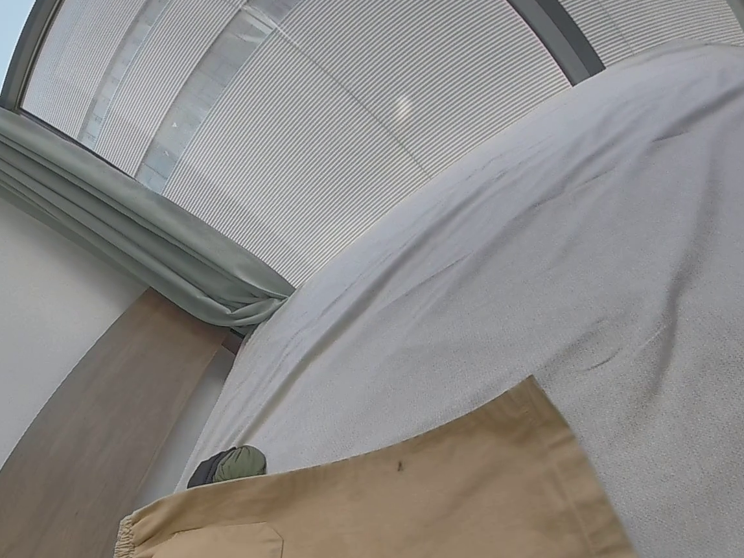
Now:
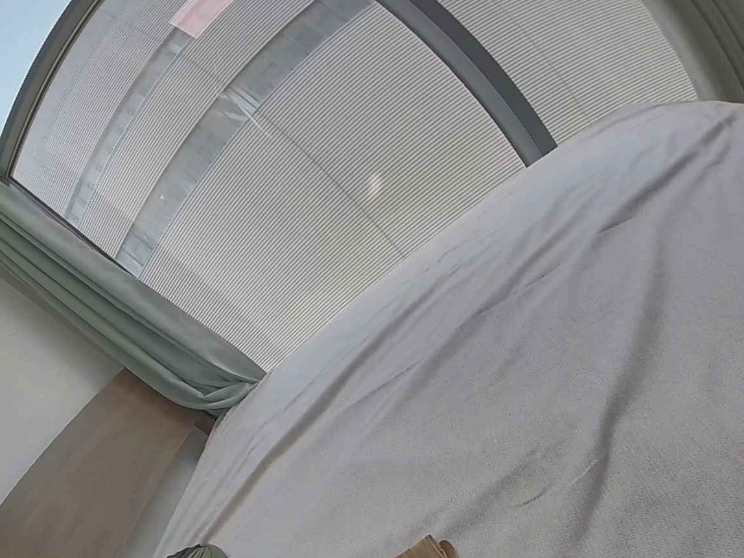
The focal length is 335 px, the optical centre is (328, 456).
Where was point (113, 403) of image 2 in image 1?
[139, 322]
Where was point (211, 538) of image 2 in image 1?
[247, 441]
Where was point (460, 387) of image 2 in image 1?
[516, 271]
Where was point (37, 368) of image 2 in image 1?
[60, 292]
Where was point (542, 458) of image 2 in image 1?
[608, 326]
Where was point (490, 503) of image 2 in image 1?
[557, 369]
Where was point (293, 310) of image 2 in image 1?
[324, 223]
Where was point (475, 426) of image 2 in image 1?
[536, 303]
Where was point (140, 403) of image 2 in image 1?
[167, 322]
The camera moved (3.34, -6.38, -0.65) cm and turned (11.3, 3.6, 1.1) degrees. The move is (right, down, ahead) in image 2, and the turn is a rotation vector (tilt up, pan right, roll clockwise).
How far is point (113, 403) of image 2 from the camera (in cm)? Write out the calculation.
In image 1: (139, 322)
Lens distortion: too large to triangulate
Depth ≈ 115.8 cm
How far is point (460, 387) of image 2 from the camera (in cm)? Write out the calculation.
In image 1: (516, 271)
Lens distortion: too large to triangulate
Depth ≈ 37.5 cm
